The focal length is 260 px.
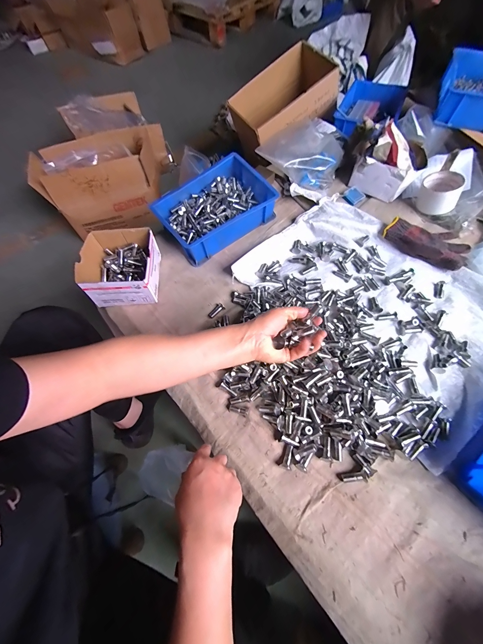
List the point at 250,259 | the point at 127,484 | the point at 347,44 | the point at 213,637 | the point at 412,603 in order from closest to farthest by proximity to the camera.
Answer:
the point at 213,637 → the point at 412,603 → the point at 250,259 → the point at 127,484 → the point at 347,44

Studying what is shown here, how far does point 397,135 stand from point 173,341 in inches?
28.46

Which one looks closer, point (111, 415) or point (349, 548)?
point (349, 548)

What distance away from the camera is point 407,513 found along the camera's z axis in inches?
14.71

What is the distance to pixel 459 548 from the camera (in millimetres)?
352

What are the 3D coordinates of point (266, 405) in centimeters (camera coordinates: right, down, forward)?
(4.4, 14.5, 44.5)

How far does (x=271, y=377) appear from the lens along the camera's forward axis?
45.2cm

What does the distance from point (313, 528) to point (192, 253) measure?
20.99 inches

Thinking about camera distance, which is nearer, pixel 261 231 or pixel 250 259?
pixel 250 259

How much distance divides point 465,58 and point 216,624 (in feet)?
4.160

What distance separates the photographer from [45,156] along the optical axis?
3.174 ft

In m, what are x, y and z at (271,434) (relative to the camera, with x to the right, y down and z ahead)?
(0.050, 0.188, 0.426)

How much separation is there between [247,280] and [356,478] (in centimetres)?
41.0

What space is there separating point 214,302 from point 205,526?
386 mm

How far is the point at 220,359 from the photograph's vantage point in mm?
344

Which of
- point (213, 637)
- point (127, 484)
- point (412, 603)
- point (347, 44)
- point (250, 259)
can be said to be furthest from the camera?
point (347, 44)

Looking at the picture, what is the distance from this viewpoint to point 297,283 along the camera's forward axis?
559 mm

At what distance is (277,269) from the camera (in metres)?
0.589

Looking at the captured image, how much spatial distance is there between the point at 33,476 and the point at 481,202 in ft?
3.166

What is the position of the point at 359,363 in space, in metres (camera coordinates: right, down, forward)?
(0.210, 0.075, 0.457)

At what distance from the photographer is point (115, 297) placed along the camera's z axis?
52.4cm

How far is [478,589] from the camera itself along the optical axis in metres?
0.335
